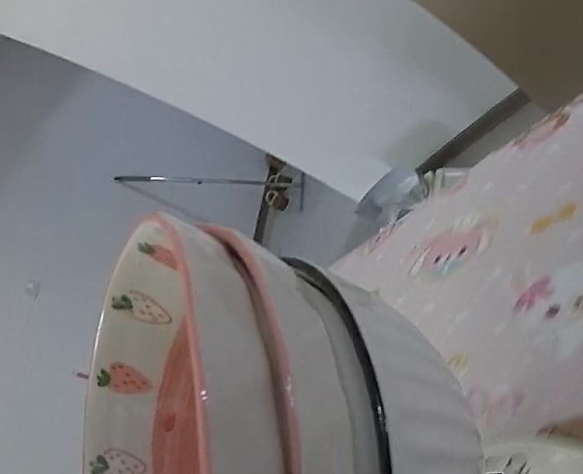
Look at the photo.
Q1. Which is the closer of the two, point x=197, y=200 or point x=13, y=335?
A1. Point x=13, y=335.

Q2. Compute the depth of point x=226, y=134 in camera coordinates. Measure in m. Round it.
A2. About 3.5 m.

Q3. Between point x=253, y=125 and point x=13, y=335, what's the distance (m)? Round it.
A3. About 1.6 m.

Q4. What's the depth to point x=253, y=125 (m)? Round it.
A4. About 1.8 m.

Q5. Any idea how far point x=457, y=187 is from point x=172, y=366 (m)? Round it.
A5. About 0.3 m.

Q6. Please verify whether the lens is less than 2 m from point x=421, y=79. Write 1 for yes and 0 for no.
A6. 1

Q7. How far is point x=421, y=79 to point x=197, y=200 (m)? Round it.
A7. About 1.9 m.

